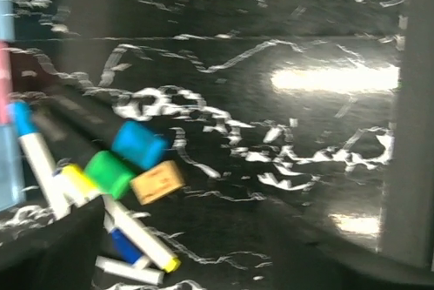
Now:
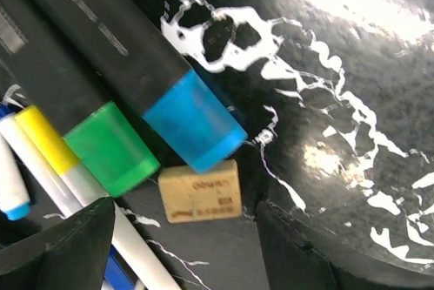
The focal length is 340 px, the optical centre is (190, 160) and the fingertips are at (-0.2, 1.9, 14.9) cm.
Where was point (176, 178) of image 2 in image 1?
[139, 176]
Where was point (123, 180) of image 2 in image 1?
[114, 186]
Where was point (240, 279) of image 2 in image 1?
[202, 237]
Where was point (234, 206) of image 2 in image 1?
[171, 182]
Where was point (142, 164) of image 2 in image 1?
[122, 175]
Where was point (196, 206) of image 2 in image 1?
[152, 189]
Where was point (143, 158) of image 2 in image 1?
[122, 172]
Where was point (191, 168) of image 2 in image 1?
[144, 169]
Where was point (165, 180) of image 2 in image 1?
[134, 180]
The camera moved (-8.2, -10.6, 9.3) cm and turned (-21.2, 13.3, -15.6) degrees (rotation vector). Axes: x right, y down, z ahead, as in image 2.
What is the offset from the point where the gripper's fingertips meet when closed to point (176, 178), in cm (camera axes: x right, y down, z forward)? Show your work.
Same point in image 1: (139, 176)
Lens distortion: small
Without the rotation = (139, 176) rotated by (21.2, -13.3, 15.6) degrees = (64, 15)
Shift in y = 15 − 178 = -163 px
Pixels from centre = 15 − 160 = -145 px
Depth = (focal length × move down − pixels from centre × move ahead) / shift = (340 × (-10.6) − (-145) × 9.3) / (-163) = (-3604 − (-1348.5)) / (-163) = -2255.5 / (-163) = 13.8 cm
Right of the camera = (x − centre x) × depth / focal length = (176 − 190) × 13.8 / 340 = -0.6 cm
Down from the camera = (y − centre y) × depth / focal length = (178 − 160) × 13.8 / 340 = 0.7 cm
Offset = (right, down, depth) − fingertips = (-0.6, 0.7, 13.8) − (-0.2, 1.9, 14.9) = (-0.4, -1.2, -1.1) cm
Between the fingers? maybe
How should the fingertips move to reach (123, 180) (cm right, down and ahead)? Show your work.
Same point in image 1: (114, 186)
Lens distortion: small
Without the rotation = (114, 186) rotated by (21.2, -13.3, 15.6) degrees = (32, 17)
Shift in y = 17 − 180 = -163 px
Pixels from centre = 17 − 160 = -143 px
Depth = (focal length × move down − pixels from centre × move ahead) / shift = (340 × (-10.6) − (-143) × 9.3) / (-163) = (-3604 − (-1329.9)) / (-163) = -2274.1 / (-163) = 14.0 cm
Right of the camera = (x − centre x) × depth / focal length = (123 − 190) × 14.0 / 340 = -2.8 cm
Down from the camera = (y − centre y) × depth / focal length = (180 − 160) × 14.0 / 340 = 0.8 cm
Offset = (right, down, depth) − fingertips = (-2.8, 0.8, 14.0) − (-0.2, 1.9, 14.9) = (-2.6, -1.1, -0.9) cm
Between the fingers? maybe
